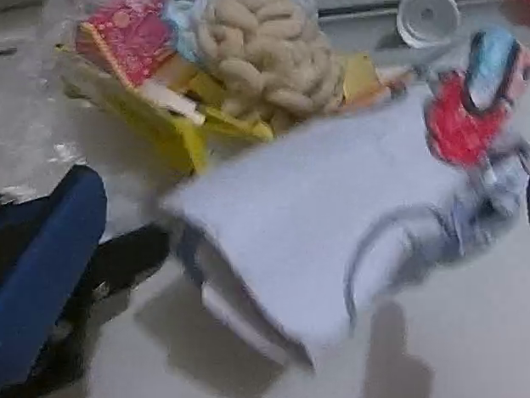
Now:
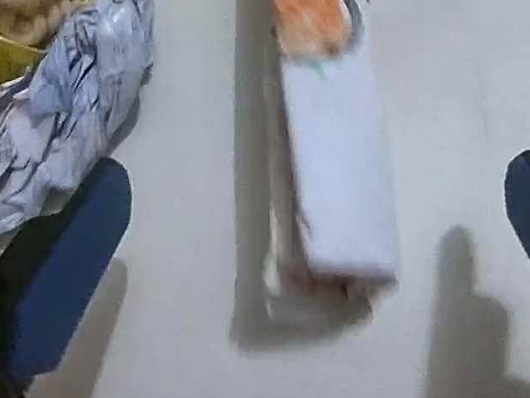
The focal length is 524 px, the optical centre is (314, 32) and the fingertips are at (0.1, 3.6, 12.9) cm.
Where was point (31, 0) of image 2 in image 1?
[315, 102]
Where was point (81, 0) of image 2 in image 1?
[343, 96]
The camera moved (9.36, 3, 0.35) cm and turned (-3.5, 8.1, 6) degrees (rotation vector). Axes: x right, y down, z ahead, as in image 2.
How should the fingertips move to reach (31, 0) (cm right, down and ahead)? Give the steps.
In image 1: (315, 102)
Lens distortion: too large to triangulate
Estimated depth ~ 19.7 cm
Right of the camera ~ -11.9 cm
Down from the camera ~ -1.4 cm
Offset = (right, down, depth) - fingertips = (-11.9, -1.4, 19.7) - (0.1, 3.6, 12.9) = (-12.0, -5.0, 6.8) cm
Would closing now pinch that exact spot? no
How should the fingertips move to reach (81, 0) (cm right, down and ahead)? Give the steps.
In image 1: (343, 96)
Lens distortion: too large to triangulate
Estimated depth ~ 21.4 cm
Right of the camera ~ -10.3 cm
Down from the camera ~ -1.4 cm
Offset = (right, down, depth) - fingertips = (-10.3, -1.4, 21.4) - (0.1, 3.6, 12.9) = (-10.4, -5.0, 8.5) cm
Would closing now pinch that exact spot? no
